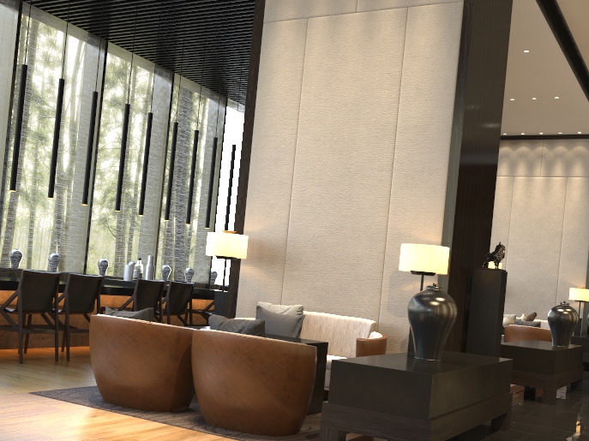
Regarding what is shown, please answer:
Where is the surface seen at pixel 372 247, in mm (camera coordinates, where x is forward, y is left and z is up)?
(6610, -671, -233)

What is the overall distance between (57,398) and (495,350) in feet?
12.1

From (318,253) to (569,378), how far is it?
325cm

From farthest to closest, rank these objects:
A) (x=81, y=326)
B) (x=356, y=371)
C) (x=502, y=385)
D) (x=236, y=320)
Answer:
(x=81, y=326)
(x=502, y=385)
(x=236, y=320)
(x=356, y=371)

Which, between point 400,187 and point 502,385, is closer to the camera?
point 502,385

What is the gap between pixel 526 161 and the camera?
1495 centimetres

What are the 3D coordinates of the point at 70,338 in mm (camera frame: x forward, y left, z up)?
(8126, 2452, -1293)

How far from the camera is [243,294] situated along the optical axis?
715cm

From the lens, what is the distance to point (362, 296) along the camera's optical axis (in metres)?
6.60

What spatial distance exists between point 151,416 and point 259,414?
755mm

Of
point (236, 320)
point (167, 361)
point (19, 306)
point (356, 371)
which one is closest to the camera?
point (356, 371)

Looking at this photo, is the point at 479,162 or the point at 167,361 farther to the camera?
the point at 479,162

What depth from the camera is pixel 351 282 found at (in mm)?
6663

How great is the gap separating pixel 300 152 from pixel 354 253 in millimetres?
1093

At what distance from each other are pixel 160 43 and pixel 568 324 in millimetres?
6147

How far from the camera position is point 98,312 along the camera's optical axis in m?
7.38

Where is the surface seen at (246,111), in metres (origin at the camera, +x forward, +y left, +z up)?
(7.35, 0.46, 1.04)

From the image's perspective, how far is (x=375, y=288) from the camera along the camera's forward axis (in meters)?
6.55

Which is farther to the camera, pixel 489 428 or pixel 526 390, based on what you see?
pixel 526 390

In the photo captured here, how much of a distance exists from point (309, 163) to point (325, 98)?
1.98ft

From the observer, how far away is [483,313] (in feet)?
21.7

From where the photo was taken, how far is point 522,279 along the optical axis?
14708 millimetres

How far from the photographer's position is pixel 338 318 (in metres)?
6.48
